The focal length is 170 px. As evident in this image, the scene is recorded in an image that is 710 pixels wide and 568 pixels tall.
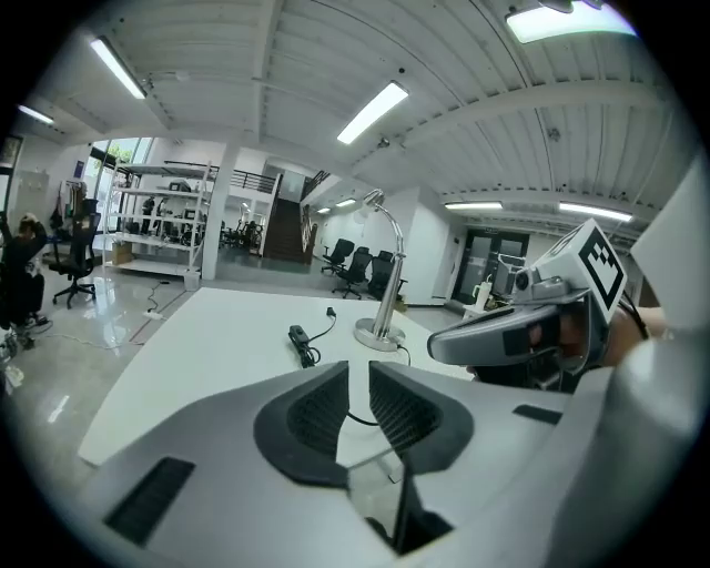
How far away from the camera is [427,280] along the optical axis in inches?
163.44

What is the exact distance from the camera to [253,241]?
5.12m

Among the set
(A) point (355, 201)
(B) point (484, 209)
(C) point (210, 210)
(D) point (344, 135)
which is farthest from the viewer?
(A) point (355, 201)

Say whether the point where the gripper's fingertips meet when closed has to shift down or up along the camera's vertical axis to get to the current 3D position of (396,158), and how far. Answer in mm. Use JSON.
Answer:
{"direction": "up", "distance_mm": 2293}

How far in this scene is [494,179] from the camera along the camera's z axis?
218.1 centimetres

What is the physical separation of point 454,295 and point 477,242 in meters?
1.86

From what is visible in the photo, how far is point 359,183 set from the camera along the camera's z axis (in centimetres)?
357.9

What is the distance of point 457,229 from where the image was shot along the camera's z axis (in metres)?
4.28

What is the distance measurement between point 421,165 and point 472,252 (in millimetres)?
3360

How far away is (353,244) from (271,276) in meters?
2.52

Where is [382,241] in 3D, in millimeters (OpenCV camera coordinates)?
(656, -1045, 4151)

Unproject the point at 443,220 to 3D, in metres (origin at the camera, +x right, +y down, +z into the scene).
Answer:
(2.216, -1.590, 3.856)

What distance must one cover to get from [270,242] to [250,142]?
3145 mm

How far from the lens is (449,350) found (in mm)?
116

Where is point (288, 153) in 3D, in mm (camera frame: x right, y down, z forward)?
(-1304, -2501, 2650)

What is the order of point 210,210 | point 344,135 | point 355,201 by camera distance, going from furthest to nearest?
point 355,201 → point 210,210 → point 344,135

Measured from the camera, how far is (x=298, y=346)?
1.012 ft

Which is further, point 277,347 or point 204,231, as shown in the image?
point 204,231

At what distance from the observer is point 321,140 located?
244.0 cm

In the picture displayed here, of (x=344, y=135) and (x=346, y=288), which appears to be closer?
(x=344, y=135)

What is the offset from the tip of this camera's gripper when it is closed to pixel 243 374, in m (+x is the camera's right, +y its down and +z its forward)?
(-0.198, 0.102, 0.121)

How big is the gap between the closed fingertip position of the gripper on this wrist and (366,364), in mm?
269

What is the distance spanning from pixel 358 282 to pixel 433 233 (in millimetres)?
2175

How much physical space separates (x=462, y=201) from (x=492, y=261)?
2.24m

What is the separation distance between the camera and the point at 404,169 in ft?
9.43

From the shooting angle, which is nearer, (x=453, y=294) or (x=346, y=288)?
(x=346, y=288)

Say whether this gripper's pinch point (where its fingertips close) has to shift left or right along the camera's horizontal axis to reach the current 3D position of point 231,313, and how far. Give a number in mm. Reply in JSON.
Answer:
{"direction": "left", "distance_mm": 355}
